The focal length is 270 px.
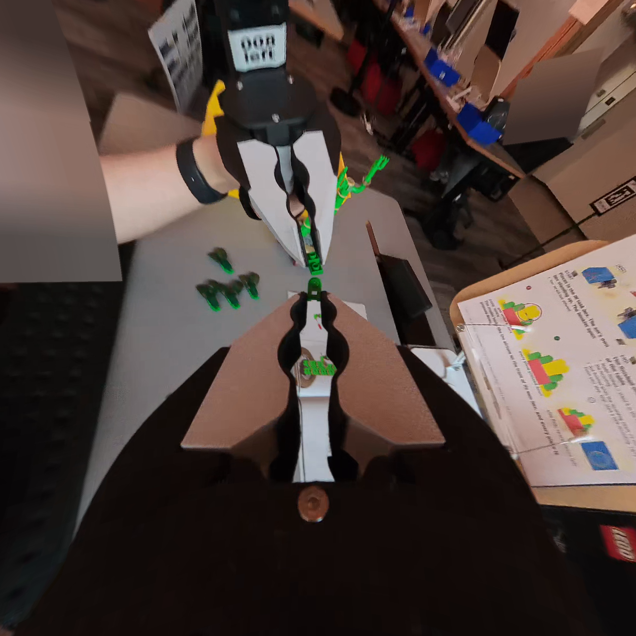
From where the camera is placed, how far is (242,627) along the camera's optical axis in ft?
0.123

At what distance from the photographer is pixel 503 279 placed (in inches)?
17.81

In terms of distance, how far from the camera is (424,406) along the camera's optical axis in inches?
2.90

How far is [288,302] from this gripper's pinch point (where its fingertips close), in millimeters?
35

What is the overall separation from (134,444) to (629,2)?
6.888m

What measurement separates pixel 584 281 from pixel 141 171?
1.925 feet

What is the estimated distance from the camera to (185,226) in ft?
1.517

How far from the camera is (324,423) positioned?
41.2 centimetres

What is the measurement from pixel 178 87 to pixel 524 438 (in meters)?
1.796

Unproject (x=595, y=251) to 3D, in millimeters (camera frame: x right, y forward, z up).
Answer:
(395, 380, 94)

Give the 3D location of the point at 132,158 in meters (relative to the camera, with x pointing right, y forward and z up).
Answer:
(-0.203, 0.291, 0.174)

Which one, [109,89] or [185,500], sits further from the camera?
[109,89]

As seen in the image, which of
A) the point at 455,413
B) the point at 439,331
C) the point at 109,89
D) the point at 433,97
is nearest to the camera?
the point at 455,413

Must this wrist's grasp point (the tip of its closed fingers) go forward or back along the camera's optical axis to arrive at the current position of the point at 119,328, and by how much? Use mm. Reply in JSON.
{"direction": "forward", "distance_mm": 194}

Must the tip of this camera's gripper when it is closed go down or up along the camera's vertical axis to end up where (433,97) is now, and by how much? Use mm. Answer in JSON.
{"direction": "up", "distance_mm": 1857}

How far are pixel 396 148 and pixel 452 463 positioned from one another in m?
3.576

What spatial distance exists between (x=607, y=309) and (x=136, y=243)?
26.49 inches

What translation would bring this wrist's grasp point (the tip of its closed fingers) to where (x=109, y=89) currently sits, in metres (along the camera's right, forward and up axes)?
(-1.163, 1.337, 1.264)

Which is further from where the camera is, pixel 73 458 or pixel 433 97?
pixel 433 97

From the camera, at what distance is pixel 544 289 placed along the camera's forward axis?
409 millimetres

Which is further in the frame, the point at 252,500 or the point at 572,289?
the point at 572,289

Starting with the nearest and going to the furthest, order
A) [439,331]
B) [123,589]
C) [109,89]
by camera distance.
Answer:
1. [123,589]
2. [439,331]
3. [109,89]

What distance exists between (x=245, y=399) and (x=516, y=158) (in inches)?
124.06

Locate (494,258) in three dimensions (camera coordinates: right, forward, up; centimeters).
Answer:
(196.5, 296.7, 66.5)

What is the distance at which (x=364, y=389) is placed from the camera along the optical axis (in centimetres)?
7.9

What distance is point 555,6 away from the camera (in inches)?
158.87

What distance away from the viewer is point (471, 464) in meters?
0.060
